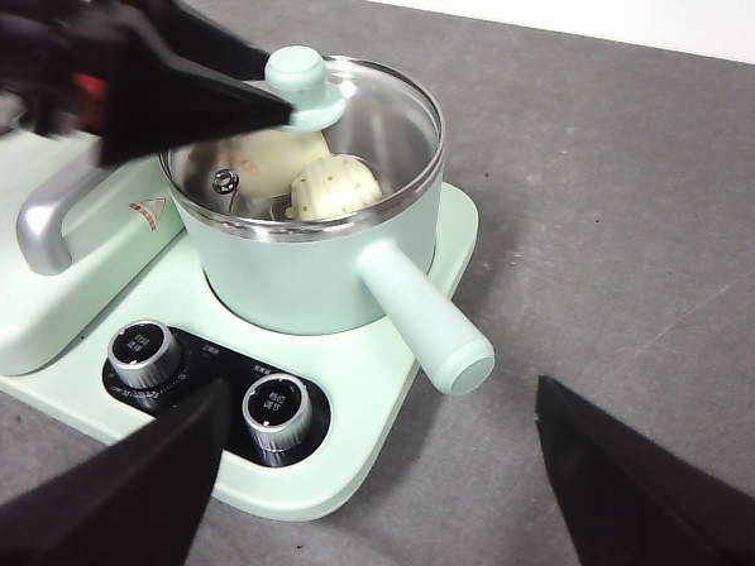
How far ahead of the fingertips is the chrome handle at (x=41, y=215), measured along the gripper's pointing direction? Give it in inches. I'd say 7.5 inches.
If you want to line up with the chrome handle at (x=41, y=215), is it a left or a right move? My answer: left.
